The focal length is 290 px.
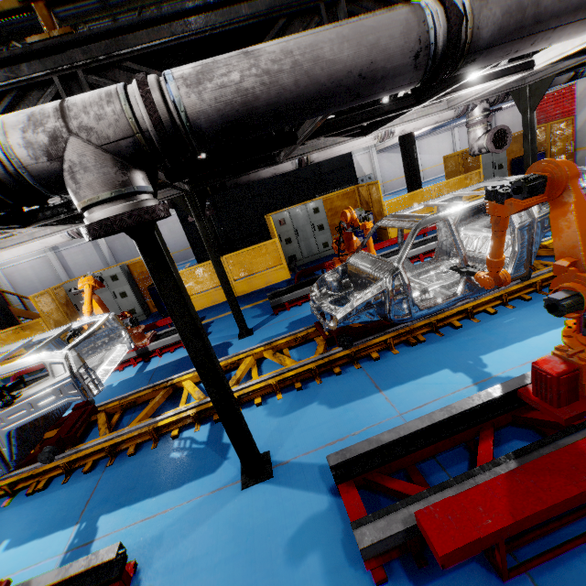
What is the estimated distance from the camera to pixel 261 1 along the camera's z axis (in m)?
2.17

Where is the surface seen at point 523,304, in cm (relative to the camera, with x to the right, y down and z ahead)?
(377, 19, 480)

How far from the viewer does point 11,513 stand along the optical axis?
3.93 meters

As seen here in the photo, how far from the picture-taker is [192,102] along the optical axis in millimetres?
1785

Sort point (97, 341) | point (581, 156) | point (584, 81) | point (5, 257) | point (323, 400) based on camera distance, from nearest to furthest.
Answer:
1. point (323, 400)
2. point (97, 341)
3. point (5, 257)
4. point (584, 81)
5. point (581, 156)

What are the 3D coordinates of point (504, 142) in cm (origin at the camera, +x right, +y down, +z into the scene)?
(494, -352, 686)

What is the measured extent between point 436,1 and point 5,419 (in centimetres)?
608

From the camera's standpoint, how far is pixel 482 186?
224 inches

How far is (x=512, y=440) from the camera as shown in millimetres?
2812

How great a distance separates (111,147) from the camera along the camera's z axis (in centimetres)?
180

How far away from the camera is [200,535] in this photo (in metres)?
2.88

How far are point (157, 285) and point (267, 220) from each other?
9152 mm

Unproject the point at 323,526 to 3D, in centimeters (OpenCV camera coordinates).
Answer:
(27, 208, 262)

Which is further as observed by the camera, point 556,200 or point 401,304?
point 401,304

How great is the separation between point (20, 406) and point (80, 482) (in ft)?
4.39

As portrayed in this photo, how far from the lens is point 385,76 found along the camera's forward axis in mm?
2004

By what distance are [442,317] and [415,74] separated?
3.68 meters

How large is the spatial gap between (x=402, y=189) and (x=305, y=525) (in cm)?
2893

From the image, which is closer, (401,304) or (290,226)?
(401,304)

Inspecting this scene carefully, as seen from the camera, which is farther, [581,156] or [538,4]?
[581,156]

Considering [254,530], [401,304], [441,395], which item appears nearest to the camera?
[254,530]

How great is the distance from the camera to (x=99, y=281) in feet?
21.7

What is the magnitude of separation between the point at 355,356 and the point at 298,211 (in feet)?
25.8
